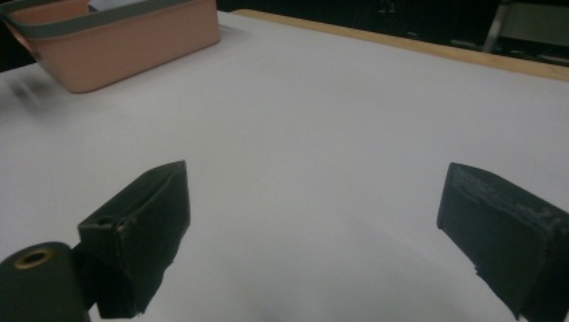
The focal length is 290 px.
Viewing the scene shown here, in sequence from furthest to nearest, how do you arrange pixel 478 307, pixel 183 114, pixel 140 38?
pixel 140 38 → pixel 183 114 → pixel 478 307

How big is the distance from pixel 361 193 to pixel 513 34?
1.66m

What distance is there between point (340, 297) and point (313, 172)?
0.337 ft

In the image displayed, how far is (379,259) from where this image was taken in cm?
18.0

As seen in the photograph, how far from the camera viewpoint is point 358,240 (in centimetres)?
19.1

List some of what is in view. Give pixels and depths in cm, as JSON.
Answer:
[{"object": "bin", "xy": [128, 40], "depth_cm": 37.9}]

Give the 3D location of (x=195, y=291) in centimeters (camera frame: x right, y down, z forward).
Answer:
(-5.3, 7.8, 17.4)

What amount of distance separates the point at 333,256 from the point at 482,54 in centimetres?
42.8

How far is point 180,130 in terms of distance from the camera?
300mm

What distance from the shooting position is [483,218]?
0.07m

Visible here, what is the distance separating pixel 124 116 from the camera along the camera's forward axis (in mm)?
329

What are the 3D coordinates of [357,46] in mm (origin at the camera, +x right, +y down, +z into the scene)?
(112, -174, 437)

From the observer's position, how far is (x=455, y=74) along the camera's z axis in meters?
0.35

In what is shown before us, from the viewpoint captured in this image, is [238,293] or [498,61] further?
[498,61]

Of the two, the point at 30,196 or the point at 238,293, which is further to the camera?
the point at 30,196

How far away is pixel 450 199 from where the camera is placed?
0.272ft

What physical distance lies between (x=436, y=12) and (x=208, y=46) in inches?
62.86

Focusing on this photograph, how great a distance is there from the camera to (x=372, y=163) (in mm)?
245
